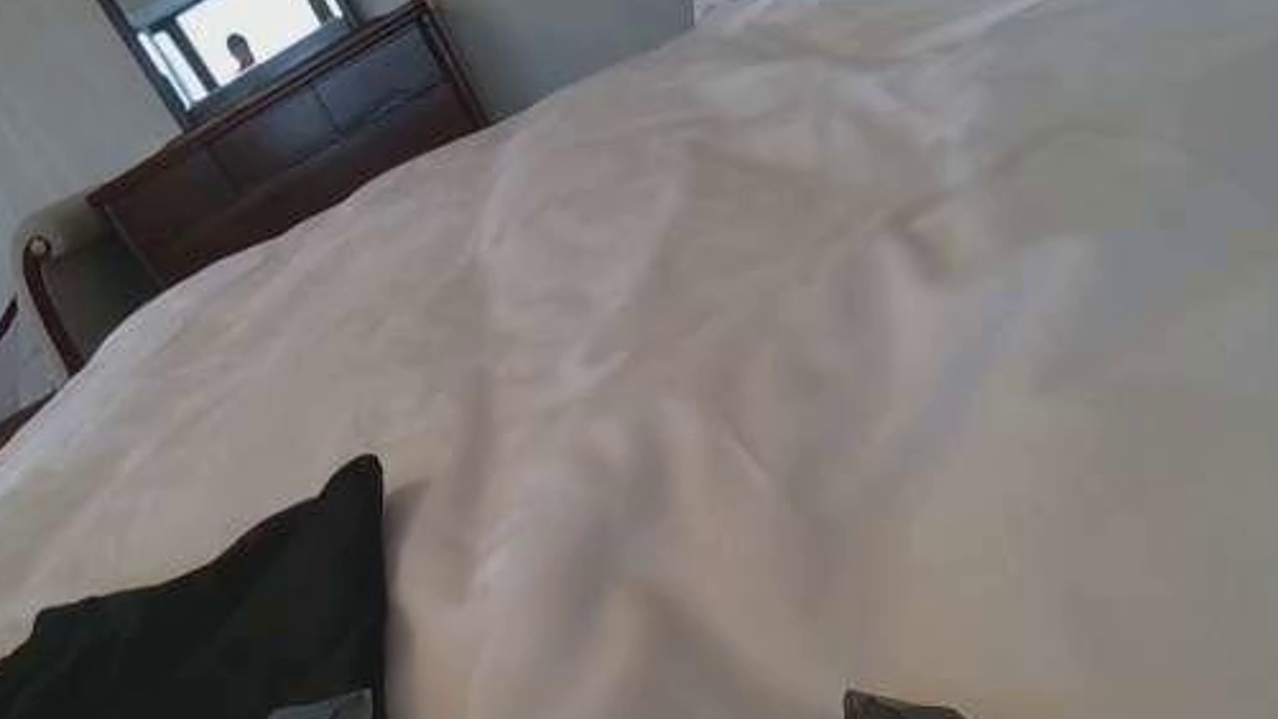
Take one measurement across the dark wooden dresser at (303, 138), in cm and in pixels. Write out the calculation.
Actual size ≈ 114.4 cm
Opposite edges: (120, 235), (456, 58)
Size in the image = √((456 − 120)² + (235 − 58)²) = 380 px
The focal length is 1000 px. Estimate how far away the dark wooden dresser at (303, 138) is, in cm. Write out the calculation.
Depth = focal length × actual size ÷ size in the image = 1000 × 114.4 ÷ 380 = 301.1 cm
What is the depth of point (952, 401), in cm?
25.5
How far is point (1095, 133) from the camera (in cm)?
33.3
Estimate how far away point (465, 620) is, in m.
0.302
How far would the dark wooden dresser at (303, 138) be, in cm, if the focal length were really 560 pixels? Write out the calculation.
Depth = focal length × actual size ÷ size in the image = 560 × 114.4 ÷ 380 = 168.6 cm
